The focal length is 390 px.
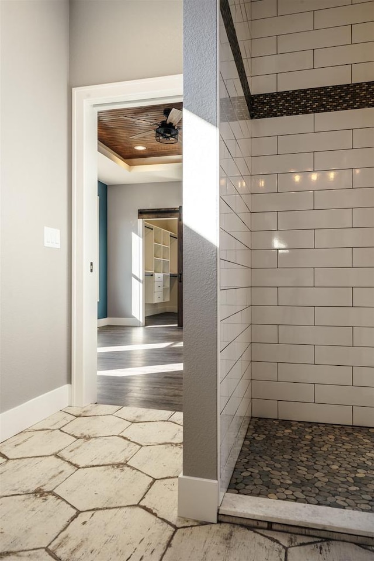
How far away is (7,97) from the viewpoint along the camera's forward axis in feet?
6.84

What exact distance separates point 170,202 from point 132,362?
381 centimetres

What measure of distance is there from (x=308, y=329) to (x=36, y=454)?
1597 mm

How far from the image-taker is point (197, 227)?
4.60 ft

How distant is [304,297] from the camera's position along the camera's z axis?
2318 mm

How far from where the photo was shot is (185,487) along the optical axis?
4.62 feet

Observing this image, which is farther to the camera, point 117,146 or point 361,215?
point 117,146

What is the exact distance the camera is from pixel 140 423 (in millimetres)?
2316

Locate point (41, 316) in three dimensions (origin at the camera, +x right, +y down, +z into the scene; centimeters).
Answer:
(-88, 22, 237)

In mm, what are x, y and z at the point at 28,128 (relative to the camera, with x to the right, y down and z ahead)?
(-905, -868, 2250)

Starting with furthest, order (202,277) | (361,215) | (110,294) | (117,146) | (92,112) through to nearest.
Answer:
(110,294) > (117,146) > (92,112) > (361,215) > (202,277)

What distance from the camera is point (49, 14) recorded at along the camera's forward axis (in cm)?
242

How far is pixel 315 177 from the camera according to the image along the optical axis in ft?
7.54

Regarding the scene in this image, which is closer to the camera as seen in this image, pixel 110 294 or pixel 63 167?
pixel 63 167

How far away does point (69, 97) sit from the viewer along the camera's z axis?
2.62 meters

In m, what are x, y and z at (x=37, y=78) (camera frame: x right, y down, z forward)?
(-0.88, -1.19, 2.33)

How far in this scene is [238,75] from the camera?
1.86m

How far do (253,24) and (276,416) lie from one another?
7.82ft

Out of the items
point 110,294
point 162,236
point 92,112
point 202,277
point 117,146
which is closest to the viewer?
point 202,277

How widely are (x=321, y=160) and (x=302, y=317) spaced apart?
3.01 ft

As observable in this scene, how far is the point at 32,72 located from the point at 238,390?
211 cm

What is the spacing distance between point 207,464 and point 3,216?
1.58 m

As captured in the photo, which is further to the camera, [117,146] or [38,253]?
[117,146]
